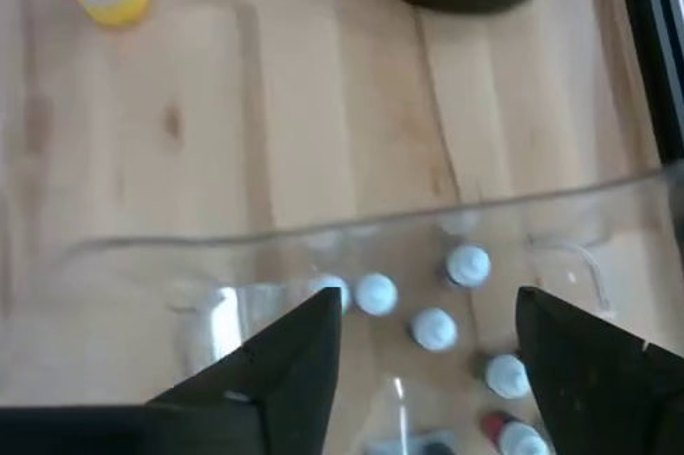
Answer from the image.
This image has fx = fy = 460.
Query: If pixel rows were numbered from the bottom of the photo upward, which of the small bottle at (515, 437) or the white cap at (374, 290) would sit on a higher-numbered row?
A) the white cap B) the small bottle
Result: A)
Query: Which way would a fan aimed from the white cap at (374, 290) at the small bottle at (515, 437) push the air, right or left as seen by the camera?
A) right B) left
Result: A)
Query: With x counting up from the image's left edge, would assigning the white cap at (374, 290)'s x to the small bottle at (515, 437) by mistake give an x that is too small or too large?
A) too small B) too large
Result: A)
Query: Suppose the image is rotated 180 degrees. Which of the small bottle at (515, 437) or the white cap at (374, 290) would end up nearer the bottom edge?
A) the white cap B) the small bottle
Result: A)
